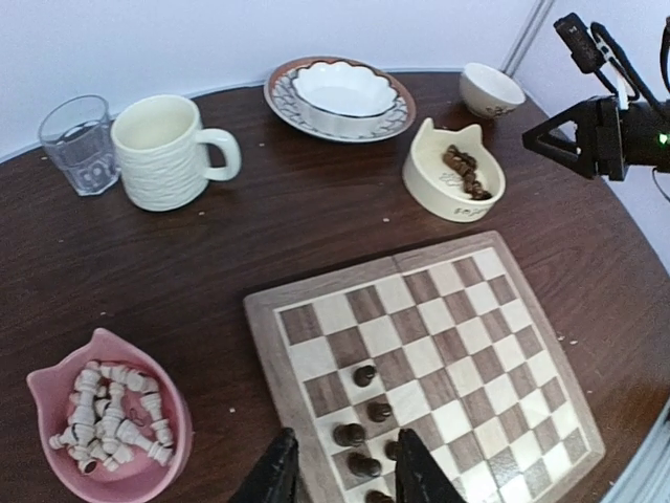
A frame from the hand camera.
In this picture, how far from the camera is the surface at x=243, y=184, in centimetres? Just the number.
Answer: 37.7
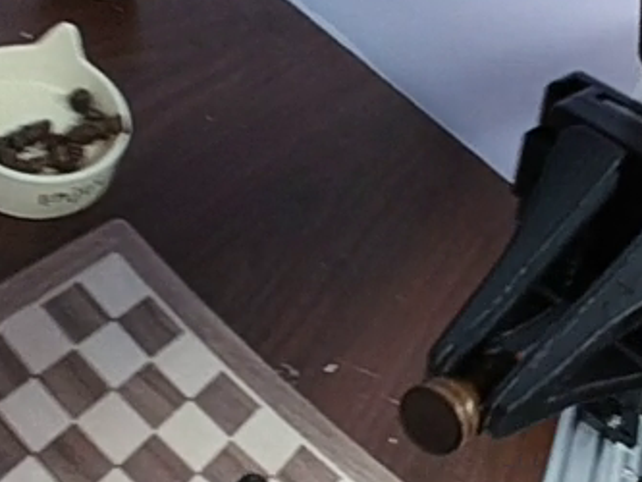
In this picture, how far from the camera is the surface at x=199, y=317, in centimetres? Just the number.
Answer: 38.7
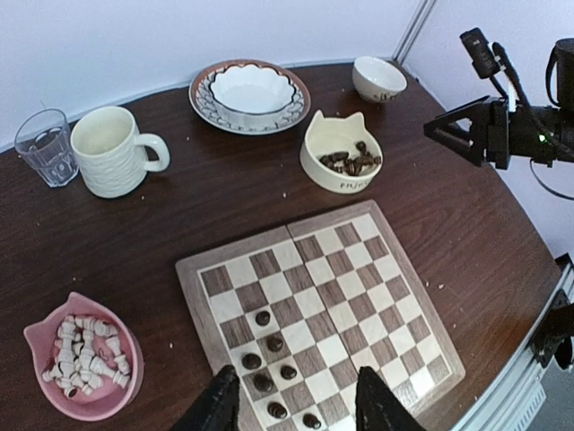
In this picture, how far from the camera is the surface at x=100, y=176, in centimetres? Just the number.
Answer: 32.6
